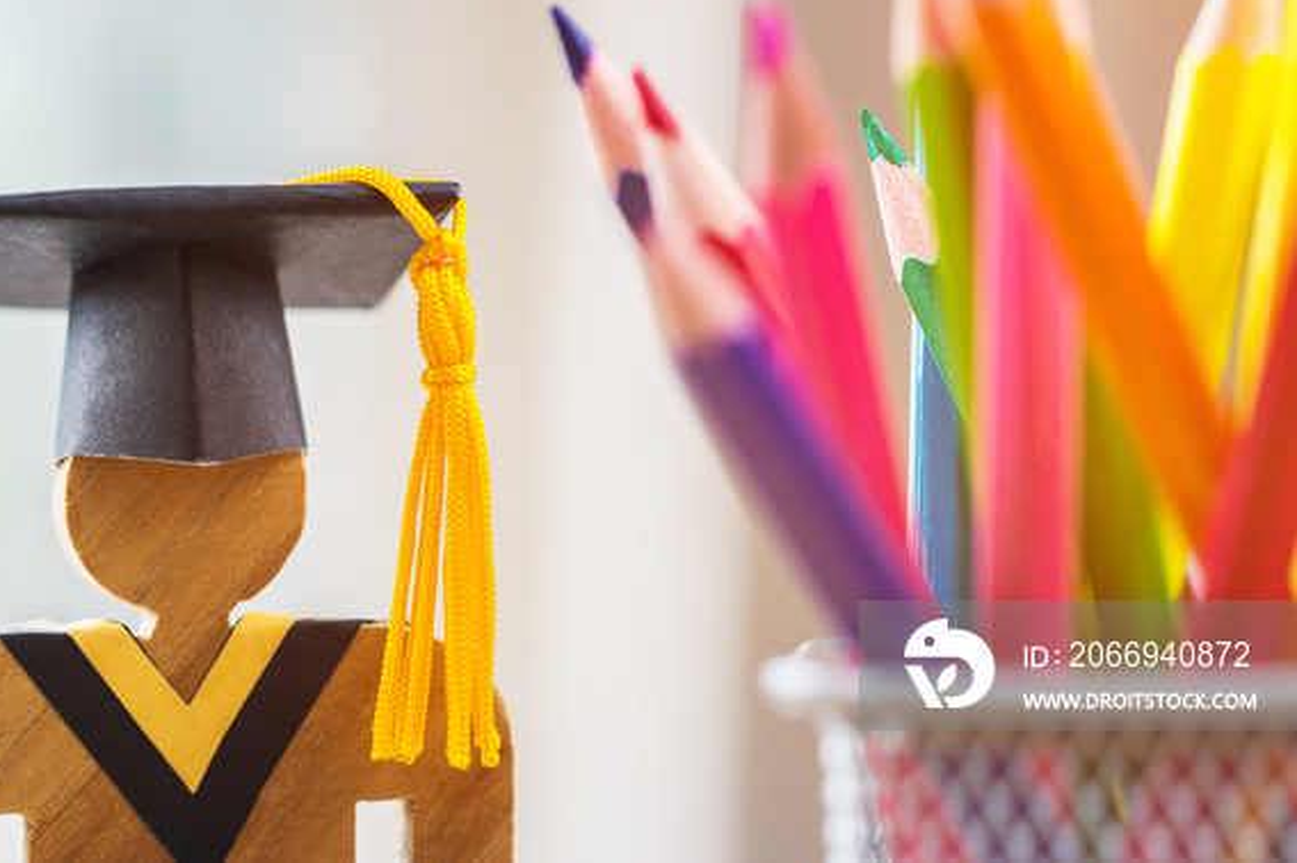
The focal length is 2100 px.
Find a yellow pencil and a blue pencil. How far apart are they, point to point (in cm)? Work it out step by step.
Yellow pencil: at (1220, 128), depth ≈ 18.2 cm
Blue pencil: at (777, 434), depth ≈ 15.9 cm
Difference across the image ≈ 4.9 cm
Depth difference = 18.2 - 15.9 = 2.3 cm
Straight-line distance = √(difference across the image² + depth difference²) = √(4.9² + 2.3²) = 5.4 cm
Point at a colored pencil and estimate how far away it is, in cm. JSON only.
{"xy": [1108, 444], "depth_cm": 17.1}
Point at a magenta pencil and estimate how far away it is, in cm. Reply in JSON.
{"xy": [816, 245], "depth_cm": 17.0}
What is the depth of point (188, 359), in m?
0.253
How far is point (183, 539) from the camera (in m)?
0.253
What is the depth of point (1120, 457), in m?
0.171
